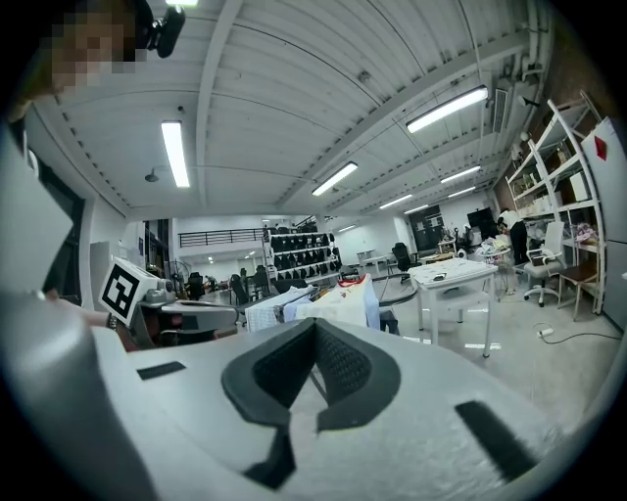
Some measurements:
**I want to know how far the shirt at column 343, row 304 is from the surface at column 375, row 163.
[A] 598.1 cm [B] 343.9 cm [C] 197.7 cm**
B

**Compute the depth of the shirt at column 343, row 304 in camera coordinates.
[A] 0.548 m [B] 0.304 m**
A

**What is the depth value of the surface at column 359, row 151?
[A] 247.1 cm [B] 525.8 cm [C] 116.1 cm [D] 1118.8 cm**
A

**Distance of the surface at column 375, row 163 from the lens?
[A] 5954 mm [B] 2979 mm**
B

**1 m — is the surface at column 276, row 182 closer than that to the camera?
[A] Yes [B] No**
B

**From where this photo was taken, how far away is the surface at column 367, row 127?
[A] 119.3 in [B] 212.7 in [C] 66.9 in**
C

